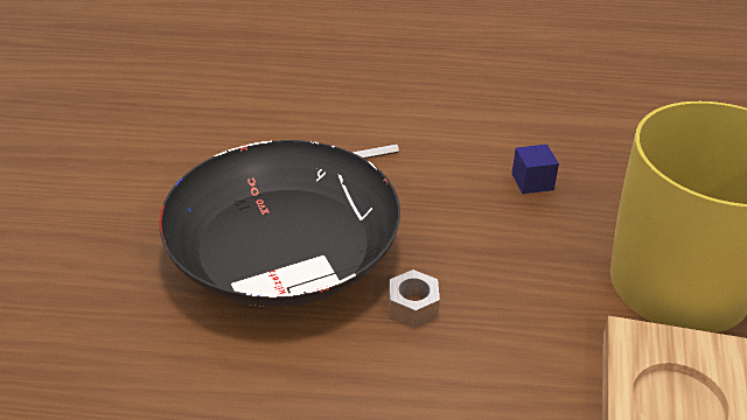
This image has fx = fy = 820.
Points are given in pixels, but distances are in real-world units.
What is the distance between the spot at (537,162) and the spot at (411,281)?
12 centimeters
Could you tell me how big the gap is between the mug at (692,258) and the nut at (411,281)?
10 centimeters
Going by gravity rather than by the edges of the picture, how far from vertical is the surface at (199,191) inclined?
35°
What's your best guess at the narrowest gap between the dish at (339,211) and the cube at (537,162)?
9 centimeters
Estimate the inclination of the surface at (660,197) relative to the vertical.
1°
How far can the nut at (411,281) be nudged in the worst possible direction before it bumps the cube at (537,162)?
11 centimeters
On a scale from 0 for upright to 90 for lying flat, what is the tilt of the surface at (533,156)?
90°
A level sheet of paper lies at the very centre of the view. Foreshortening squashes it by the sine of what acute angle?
40°
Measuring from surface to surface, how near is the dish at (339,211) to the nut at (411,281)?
1 centimeter
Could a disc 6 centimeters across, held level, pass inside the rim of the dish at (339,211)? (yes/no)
yes
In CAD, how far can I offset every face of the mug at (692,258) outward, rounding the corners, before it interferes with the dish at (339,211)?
12 centimeters
